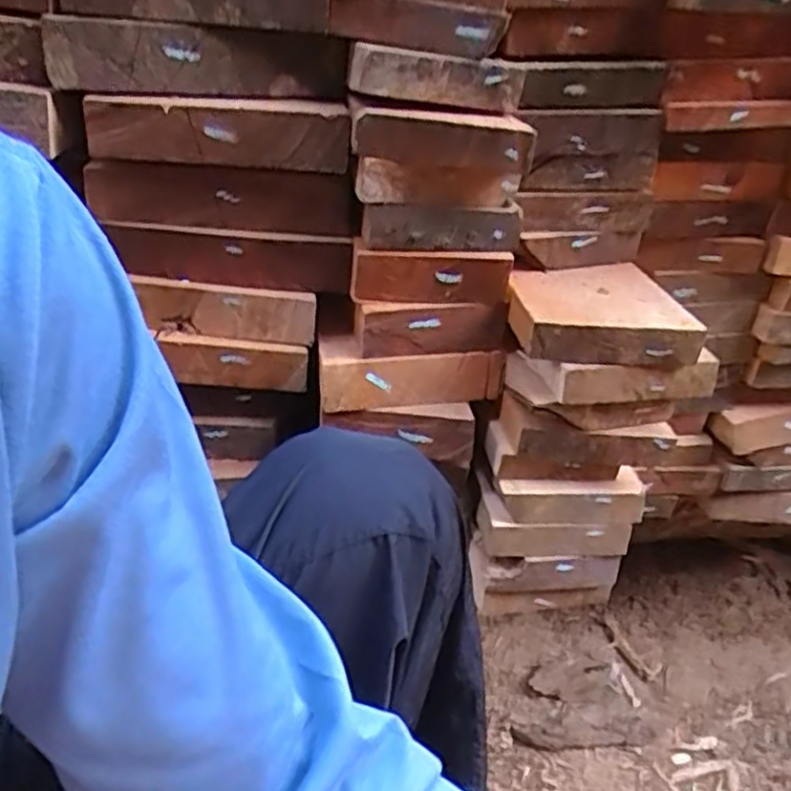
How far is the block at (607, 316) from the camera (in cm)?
56.1
